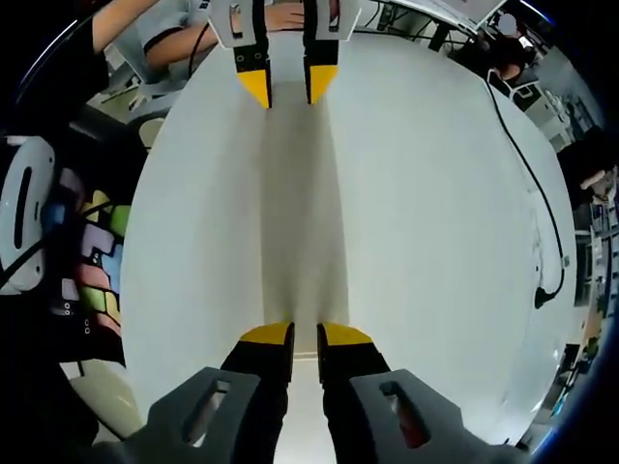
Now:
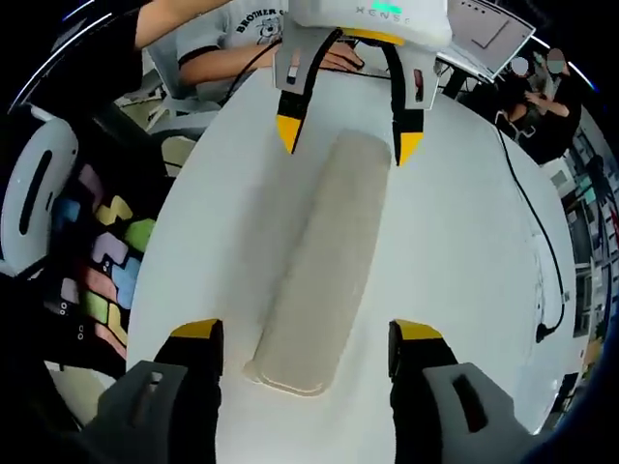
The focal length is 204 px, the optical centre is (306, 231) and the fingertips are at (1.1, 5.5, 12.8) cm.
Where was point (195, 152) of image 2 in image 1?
[163, 131]
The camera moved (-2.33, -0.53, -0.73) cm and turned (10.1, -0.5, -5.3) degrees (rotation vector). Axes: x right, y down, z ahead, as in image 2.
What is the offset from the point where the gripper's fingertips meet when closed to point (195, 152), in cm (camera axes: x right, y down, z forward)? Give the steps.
Match in image 1: (163, 131)
Lens distortion: too large to triangulate
Depth by eye ≈ 20.6 cm
Right of the camera ≈ -13.3 cm
Down from the camera ≈ -9.6 cm
From the fingertips = (right, down, depth) − fingertips = (-13.3, -9.6, 20.6) − (1.1, 5.5, 12.8) = (-14.4, -15.1, 7.8) cm
Between the fingers? no
